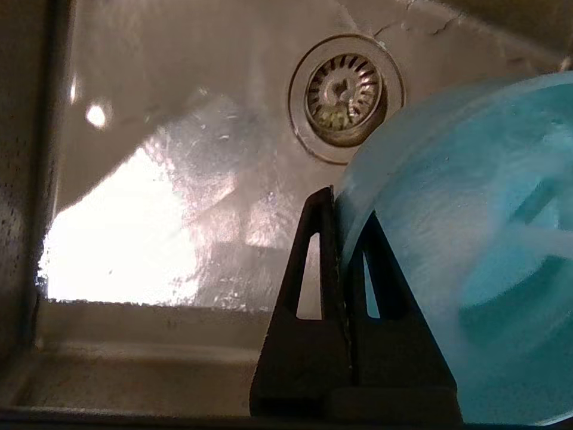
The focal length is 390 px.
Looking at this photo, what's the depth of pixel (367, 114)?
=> About 359 millimetres from the camera.
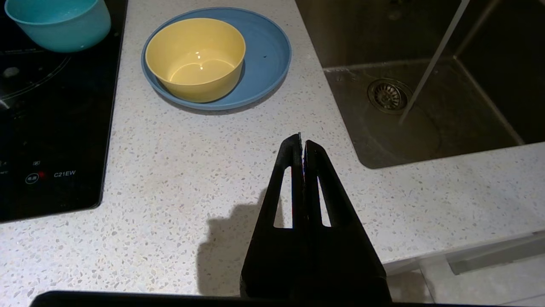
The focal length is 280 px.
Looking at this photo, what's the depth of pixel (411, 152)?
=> About 578 millimetres from the camera.
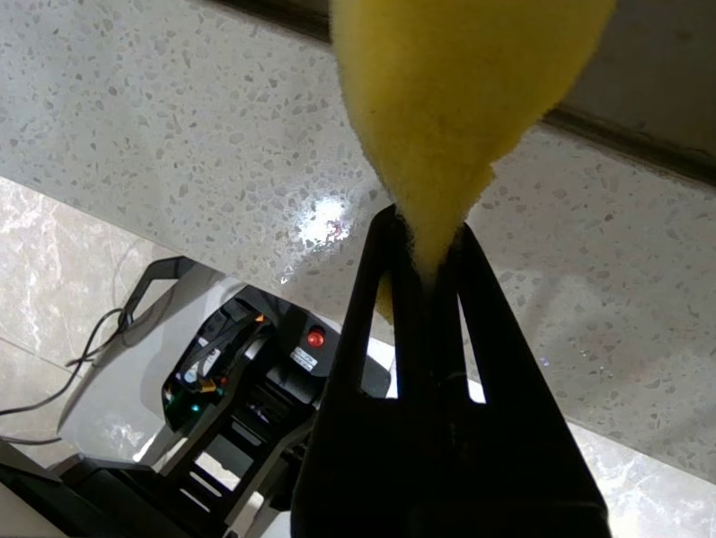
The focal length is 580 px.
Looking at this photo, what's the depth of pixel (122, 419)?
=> About 1058 millimetres from the camera.
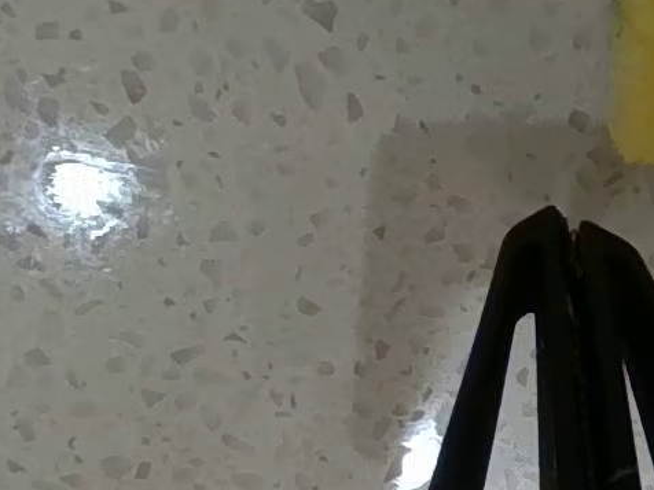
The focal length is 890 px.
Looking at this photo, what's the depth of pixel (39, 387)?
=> About 160 millimetres from the camera.
